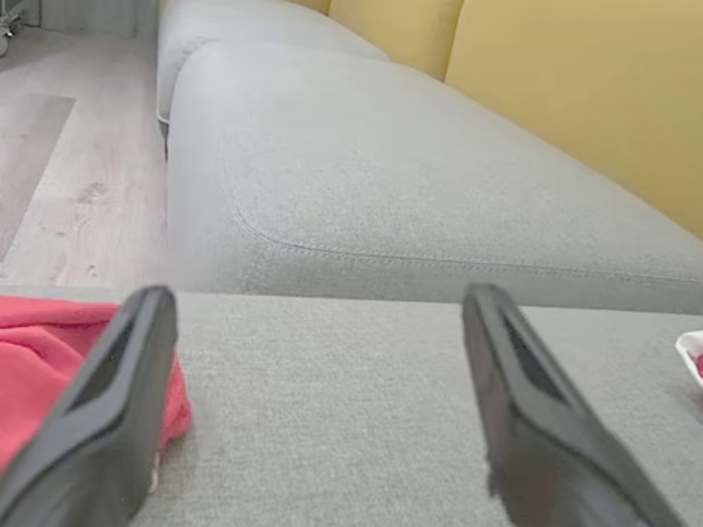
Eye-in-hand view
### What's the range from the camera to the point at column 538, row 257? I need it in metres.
About 0.693 m from the camera.

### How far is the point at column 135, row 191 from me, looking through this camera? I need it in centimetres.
Looks like 157.0 cm.

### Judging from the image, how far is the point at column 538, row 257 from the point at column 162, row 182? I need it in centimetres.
I get 115.0 cm.

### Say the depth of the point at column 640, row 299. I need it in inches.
Somewhere near 28.3 in.

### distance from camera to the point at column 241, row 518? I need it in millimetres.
Somewhere near 251 mm.

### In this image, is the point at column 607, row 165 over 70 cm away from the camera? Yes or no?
Yes

